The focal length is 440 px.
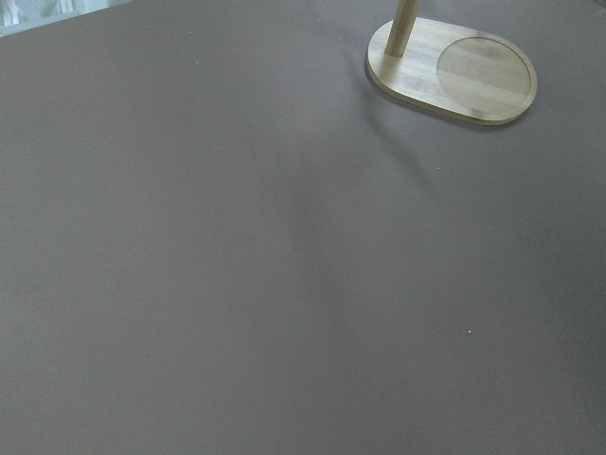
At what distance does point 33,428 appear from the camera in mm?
408

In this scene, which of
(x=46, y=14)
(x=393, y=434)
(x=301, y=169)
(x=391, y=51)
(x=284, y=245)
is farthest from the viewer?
(x=46, y=14)

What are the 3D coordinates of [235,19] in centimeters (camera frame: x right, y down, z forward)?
(-9.0, -27.7, 58.0)

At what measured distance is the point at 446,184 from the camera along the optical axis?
1.676 ft

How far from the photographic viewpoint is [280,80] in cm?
55.0

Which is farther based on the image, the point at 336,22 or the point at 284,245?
the point at 336,22

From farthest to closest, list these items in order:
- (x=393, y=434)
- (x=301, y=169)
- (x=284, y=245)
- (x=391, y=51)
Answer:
(x=391, y=51)
(x=301, y=169)
(x=284, y=245)
(x=393, y=434)

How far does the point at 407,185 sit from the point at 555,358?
0.776ft

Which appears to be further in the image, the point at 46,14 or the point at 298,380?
the point at 46,14

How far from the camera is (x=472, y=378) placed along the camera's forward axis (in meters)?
0.439

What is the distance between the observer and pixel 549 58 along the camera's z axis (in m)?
0.579

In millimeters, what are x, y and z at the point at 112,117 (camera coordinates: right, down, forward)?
(-227, -134, 523)

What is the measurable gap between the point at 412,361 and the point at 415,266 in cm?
9.9

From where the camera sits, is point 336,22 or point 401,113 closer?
point 401,113

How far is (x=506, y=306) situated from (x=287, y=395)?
0.807 feet

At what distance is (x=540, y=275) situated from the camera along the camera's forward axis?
1.569ft

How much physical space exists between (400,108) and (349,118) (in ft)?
0.211

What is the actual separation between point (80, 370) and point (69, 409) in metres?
0.036

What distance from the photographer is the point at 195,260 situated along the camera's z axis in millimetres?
469

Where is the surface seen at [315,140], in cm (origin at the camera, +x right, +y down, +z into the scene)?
(1.5, -10.6, 52.4)

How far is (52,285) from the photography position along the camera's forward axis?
1.487ft

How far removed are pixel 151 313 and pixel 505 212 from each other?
0.401 m

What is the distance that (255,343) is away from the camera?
0.442 metres
